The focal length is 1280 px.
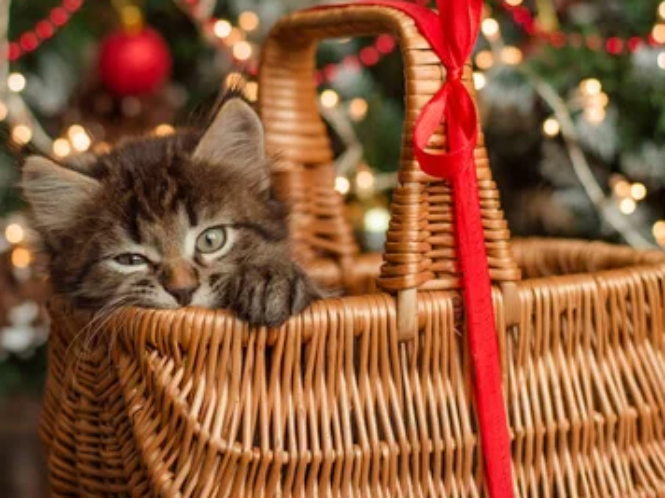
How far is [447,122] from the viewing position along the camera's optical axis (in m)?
1.26

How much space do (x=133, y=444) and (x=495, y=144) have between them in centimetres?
127

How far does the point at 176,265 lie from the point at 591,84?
0.95m

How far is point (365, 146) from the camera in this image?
7.42ft

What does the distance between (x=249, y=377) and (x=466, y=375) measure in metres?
0.23

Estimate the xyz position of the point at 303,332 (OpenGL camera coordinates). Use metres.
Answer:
(-0.03, -0.08, -1.19)

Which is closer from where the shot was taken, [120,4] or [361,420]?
[361,420]

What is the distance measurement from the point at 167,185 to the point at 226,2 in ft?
3.44

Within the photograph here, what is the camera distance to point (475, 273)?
1.26 meters

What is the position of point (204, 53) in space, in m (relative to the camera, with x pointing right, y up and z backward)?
(-0.23, 0.36, -2.33)

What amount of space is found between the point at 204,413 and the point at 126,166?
1.07ft

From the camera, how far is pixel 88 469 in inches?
52.3

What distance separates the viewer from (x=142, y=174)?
1.35 m

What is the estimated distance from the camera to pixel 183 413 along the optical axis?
1.17 meters

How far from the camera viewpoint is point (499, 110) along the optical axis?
7.29 ft

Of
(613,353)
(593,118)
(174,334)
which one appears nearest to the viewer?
(174,334)

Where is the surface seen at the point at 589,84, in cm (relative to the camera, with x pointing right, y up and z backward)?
(40, 26, -202)

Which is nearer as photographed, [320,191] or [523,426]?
[523,426]

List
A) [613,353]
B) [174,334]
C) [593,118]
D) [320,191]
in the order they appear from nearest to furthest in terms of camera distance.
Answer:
[174,334] < [613,353] < [320,191] < [593,118]

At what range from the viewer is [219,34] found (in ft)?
7.13

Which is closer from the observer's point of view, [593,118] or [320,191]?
[320,191]

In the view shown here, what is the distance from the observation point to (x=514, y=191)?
7.84 feet

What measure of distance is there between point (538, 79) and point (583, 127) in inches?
4.2
